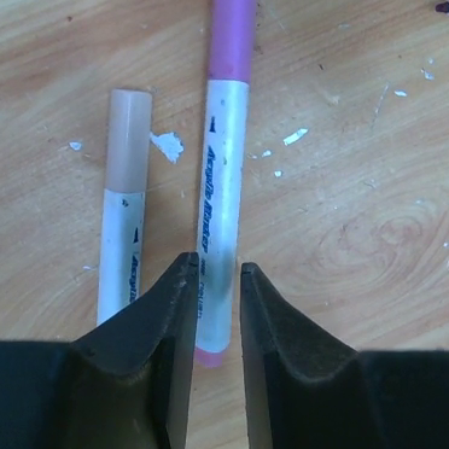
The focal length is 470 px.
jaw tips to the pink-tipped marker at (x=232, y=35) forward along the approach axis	47mm
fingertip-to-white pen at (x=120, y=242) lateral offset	Left by 30mm
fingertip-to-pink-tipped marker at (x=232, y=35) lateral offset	Right by 3mm
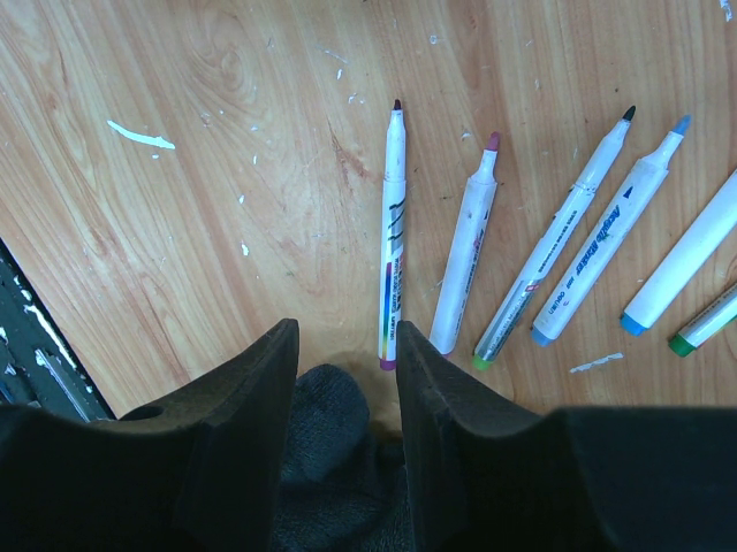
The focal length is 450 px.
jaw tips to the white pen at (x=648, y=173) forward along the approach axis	64mm
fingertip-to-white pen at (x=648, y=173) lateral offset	Right by 120mm
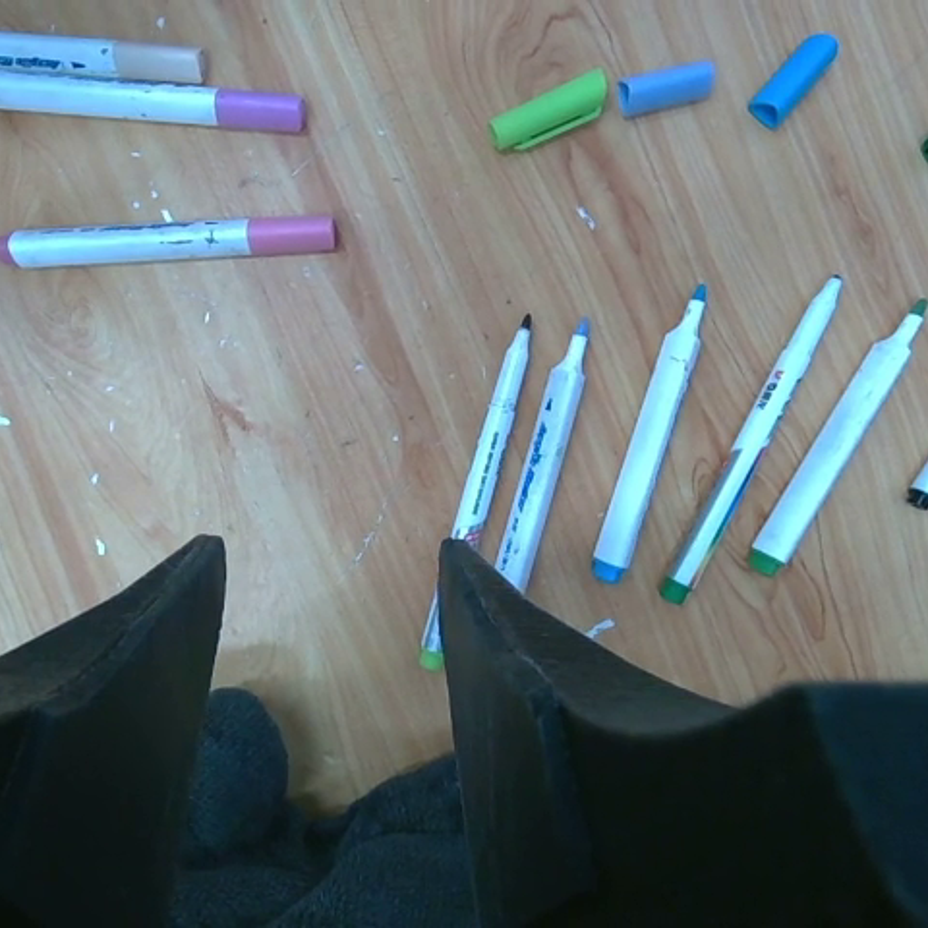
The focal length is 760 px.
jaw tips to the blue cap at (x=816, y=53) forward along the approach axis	189mm
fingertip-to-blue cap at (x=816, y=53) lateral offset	Right by 162mm
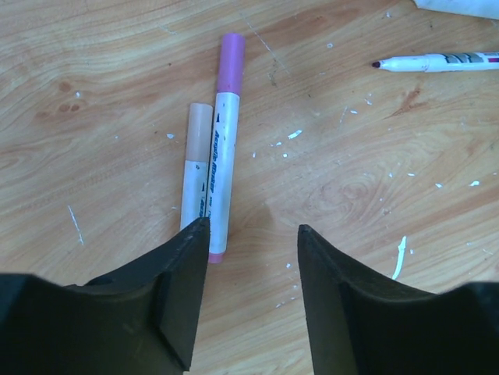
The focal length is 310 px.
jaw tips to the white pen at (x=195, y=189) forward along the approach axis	23mm
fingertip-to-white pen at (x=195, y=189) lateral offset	Left by 31mm
